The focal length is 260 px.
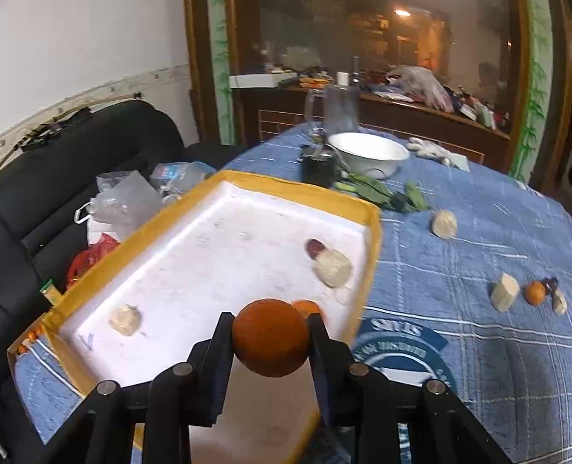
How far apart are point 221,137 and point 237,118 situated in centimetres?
28.7

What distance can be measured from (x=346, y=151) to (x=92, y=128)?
3.068 ft

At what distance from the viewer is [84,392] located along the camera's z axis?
11.2 cm

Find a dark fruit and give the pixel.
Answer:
(315, 246)

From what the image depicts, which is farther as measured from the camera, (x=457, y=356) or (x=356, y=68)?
(x=356, y=68)

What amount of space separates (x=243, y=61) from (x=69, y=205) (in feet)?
3.11

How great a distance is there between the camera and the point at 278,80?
37.19 inches

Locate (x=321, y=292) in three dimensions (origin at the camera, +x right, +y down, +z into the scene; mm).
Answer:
(35, 58, 248)

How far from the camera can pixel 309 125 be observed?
56.3cm

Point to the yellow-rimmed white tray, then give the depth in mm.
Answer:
[290, 186], 343 mm

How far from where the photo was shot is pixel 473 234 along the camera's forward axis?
326 mm

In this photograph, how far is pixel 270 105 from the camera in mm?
1049

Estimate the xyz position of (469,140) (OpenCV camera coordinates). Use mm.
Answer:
(703, -360, 775)

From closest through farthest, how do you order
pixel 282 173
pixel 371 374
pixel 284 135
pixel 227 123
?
pixel 371 374 → pixel 282 173 → pixel 284 135 → pixel 227 123

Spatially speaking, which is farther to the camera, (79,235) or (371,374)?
(79,235)

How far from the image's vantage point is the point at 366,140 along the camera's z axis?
50.1 centimetres

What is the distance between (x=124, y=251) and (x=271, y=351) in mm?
218

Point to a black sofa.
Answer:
(19, 203)

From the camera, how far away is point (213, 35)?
41.46 inches

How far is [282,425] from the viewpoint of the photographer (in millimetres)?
147
